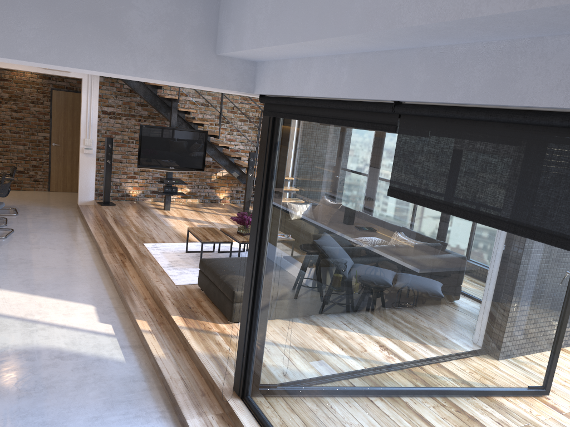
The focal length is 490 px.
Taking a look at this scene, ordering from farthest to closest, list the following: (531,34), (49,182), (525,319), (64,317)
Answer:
(49,182)
(64,317)
(525,319)
(531,34)

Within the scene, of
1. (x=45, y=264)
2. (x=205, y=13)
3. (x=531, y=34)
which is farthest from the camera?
(x=45, y=264)

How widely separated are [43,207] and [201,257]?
4.58 meters

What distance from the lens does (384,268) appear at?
2.15 metres

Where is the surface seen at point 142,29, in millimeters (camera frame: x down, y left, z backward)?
(-1001, 746, -2579)

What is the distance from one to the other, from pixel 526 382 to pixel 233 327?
10.7 ft

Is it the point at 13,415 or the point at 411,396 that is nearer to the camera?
the point at 411,396

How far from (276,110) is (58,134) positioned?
28.9 ft

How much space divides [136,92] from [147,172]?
1.61 m

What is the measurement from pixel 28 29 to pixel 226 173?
26.0 ft

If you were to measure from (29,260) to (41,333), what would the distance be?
2125 millimetres

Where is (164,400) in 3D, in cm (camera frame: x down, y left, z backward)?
(132, 89, -364)

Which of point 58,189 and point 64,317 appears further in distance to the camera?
point 58,189

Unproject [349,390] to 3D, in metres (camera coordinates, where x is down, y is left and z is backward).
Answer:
(0.81, -0.31, -2.37)

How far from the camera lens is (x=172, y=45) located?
2670mm

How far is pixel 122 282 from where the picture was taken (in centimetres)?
557

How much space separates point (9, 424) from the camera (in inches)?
125

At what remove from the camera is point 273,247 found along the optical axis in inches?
121

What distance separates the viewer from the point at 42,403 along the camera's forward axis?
3.42 m

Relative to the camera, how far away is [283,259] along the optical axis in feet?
9.73

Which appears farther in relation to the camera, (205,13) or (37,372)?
(37,372)

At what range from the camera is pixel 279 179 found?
118 inches

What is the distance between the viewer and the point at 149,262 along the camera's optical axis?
6.04 meters
